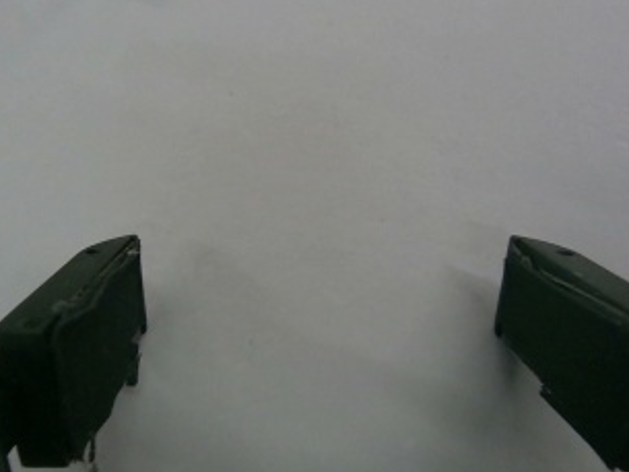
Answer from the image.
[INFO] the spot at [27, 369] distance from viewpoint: 6.0 cm
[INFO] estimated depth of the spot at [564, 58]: 15.2 cm
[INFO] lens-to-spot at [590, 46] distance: 15.5 cm
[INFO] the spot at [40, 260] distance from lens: 10.8 cm
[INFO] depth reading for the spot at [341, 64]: 14.2 cm
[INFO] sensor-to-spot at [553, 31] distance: 15.6 cm
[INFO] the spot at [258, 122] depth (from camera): 13.1 cm
